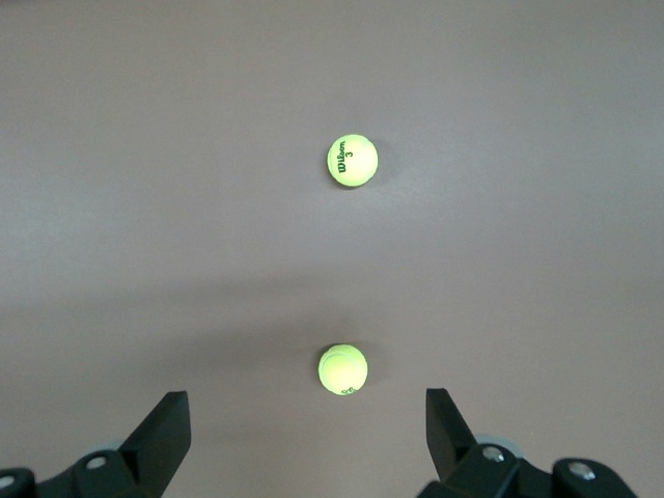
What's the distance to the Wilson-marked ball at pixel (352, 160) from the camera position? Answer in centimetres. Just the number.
52

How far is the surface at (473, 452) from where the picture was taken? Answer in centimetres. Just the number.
11

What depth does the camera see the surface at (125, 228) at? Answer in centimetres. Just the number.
58

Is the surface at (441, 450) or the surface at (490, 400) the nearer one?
surface at (441, 450)

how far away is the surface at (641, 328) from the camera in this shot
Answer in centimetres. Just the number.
60

